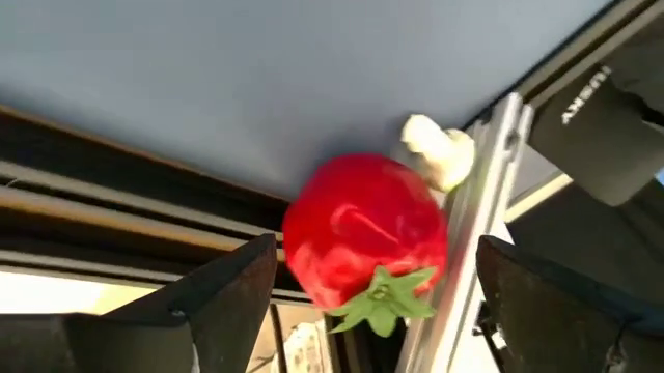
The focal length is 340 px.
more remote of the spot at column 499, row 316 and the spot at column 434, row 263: the spot at column 434, row 263
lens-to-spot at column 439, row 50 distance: 12.5 cm
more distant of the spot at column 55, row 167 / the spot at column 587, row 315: the spot at column 55, row 167
